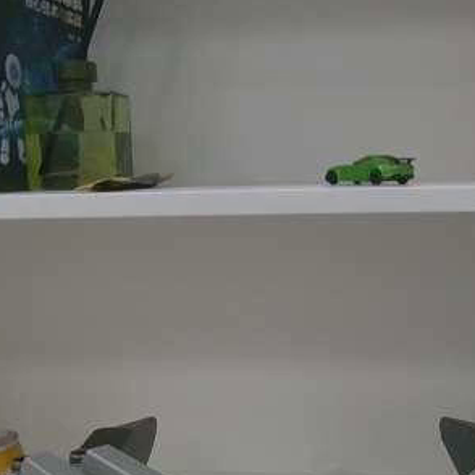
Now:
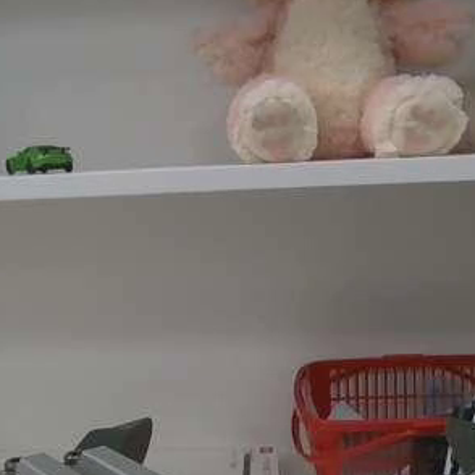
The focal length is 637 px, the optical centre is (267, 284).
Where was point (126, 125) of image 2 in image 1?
[404, 136]
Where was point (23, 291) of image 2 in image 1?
[274, 307]
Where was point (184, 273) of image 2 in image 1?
[451, 293]
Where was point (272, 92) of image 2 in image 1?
out of view
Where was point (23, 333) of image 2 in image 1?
[269, 351]
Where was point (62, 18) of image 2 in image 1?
[345, 24]
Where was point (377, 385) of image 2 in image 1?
out of view
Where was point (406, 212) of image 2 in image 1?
out of view
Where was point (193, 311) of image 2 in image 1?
[455, 332]
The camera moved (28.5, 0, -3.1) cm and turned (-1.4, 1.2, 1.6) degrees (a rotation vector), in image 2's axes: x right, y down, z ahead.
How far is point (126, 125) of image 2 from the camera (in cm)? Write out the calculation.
In image 1: (404, 136)
Lens distortion: small
Corrected for the turn = (404, 136) rotated by (1.4, -1.2, -1.6) degrees = (386, 117)
Disparity in x = 386 − 126 = 260 px
Pixels from centre = 386 − 267 = 119 px
Depth = (focal length × move right − pixels from centre × move ahead) ÷ disparity = (637 × 28.5 − 119 × (-3.1)) ÷ 260 = (18154.5 − (-368.9)) ÷ 260 = 18523.4 ÷ 260 = 71.2 cm
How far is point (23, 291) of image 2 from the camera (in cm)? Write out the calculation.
In image 1: (274, 307)
Lens distortion: small
Corrected for the turn = (274, 307) rotated by (1.4, -1.2, -1.6) degrees = (261, 291)
Disparity in x = 261 − 23 = 238 px
Pixels from centre = 261 − 267 = -6 px
Depth = (focal length × move right − pixels from centre × move ahead) ÷ disparity = (637 × 28.5 − (-6) × (-3.1)) ÷ 238 = (18154.5 − 18.6) ÷ 238 = 18135.9 ÷ 238 = 76.2 cm
